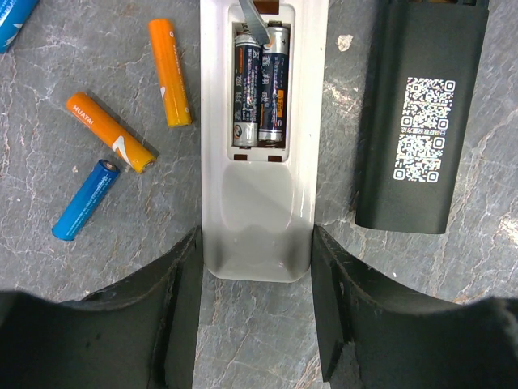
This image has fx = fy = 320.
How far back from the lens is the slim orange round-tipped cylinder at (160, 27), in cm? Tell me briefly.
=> In camera coordinates, the slim orange round-tipped cylinder at (160, 27) has a depth of 12.7cm.
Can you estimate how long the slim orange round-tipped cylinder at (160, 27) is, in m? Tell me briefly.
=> The real-world length of the slim orange round-tipped cylinder at (160, 27) comes to approximately 0.042m.
